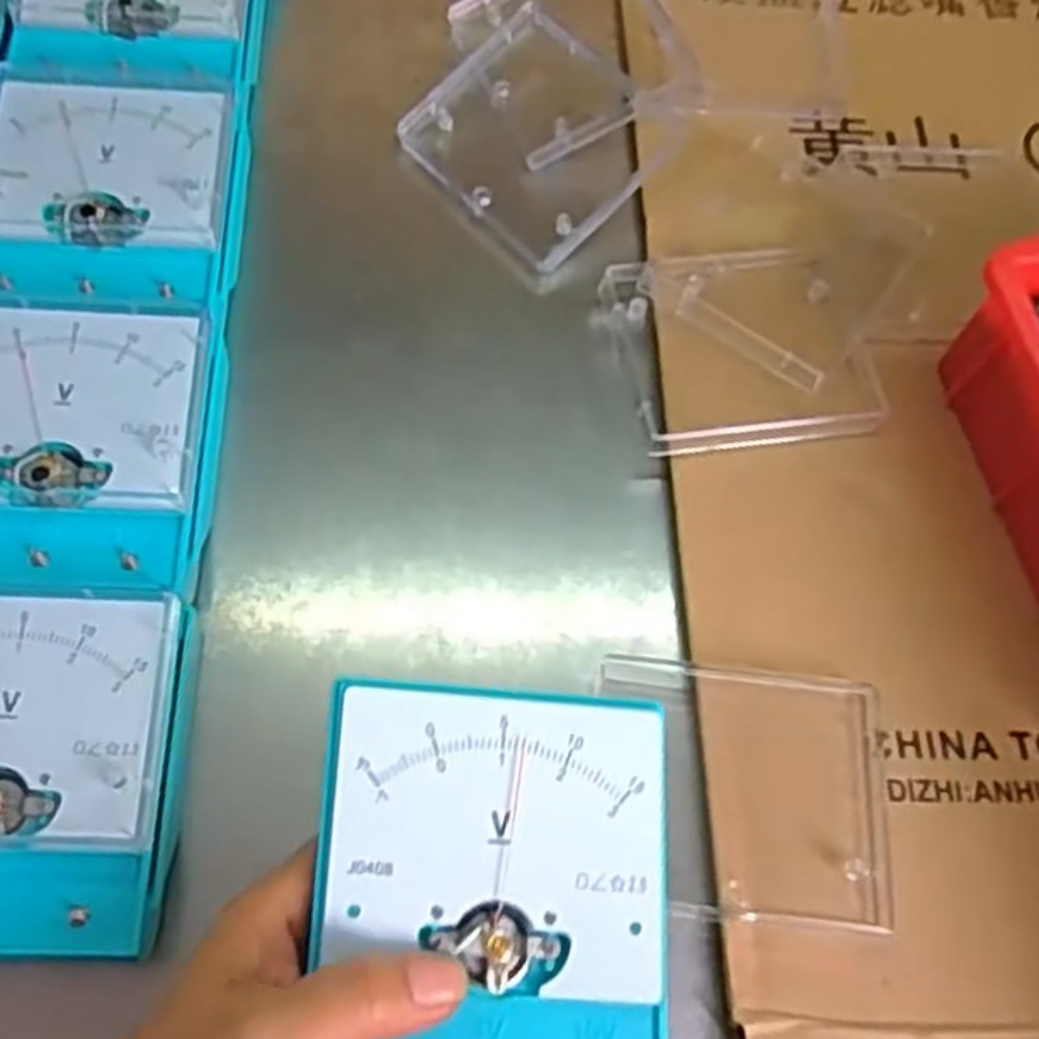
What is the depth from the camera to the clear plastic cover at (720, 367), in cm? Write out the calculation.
Edges: (600, 330), (869, 330)
True size across the view ≈ 10.8 cm
Apparent size = 869 - 600 = 269 px
Focal length ≈ 1020 px
Distance from the camera = focal length · true size / apparent size = 1020 · 10.8 / 269 = 41.0 cm
